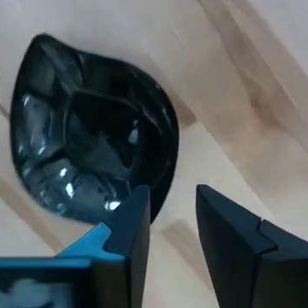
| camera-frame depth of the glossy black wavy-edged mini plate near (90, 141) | 15.4 cm |
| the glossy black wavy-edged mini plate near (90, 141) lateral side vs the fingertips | left |
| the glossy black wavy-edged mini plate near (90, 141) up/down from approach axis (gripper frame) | up: 0.7 cm |
